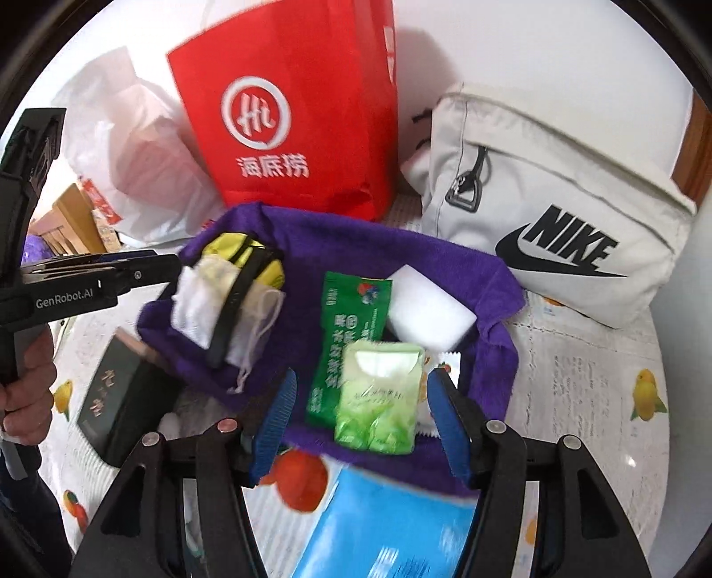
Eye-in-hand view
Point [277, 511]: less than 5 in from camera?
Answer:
Nope
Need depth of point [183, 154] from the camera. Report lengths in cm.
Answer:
About 28.5 cm from the camera.
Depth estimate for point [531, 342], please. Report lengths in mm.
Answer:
Maybe 221 mm.
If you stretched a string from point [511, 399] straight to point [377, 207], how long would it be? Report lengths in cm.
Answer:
About 23.5 cm.
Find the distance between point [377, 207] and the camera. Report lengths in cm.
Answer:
The camera is 28.9 cm from point [377, 207].
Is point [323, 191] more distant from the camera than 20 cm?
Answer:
Yep
